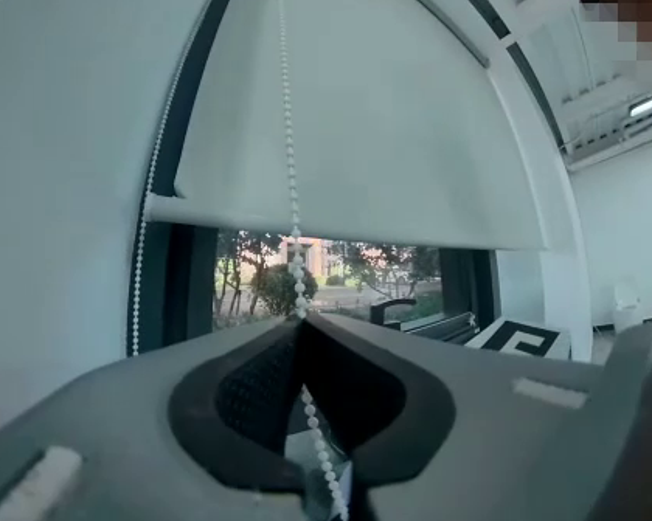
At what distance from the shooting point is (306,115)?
0.783ft

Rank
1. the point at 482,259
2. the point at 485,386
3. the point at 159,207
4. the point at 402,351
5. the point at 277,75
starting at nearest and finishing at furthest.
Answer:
the point at 485,386 → the point at 402,351 → the point at 159,207 → the point at 277,75 → the point at 482,259

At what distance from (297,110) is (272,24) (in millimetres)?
163

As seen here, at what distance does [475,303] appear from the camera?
0.614 metres

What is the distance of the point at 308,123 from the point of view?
239mm

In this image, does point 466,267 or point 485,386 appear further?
point 466,267

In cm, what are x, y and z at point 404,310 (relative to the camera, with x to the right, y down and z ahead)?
(16.7, 11.0, 50.7)

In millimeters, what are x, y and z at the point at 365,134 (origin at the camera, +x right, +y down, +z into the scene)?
(59, -172, 291)

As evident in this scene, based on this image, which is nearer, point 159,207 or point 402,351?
point 402,351

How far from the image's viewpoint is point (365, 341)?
3.46 inches

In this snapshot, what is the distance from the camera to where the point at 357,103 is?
29.0cm

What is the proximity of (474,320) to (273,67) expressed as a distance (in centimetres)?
72.5

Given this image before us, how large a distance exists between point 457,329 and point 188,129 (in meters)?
0.659

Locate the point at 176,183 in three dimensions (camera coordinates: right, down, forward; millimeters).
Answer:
(-125, -60, 163)

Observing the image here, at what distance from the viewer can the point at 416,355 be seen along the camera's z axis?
0.252 feet

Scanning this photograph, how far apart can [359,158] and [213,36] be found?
243 millimetres

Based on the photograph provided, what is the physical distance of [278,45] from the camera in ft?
0.727

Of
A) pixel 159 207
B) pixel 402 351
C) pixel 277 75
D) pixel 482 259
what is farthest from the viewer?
pixel 482 259

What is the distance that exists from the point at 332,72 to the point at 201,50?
7.41 inches

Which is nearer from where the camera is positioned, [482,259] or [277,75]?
[277,75]

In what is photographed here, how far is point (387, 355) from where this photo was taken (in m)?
0.078

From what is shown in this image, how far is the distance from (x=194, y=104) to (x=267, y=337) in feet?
0.722

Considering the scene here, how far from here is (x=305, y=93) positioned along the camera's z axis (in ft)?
0.788
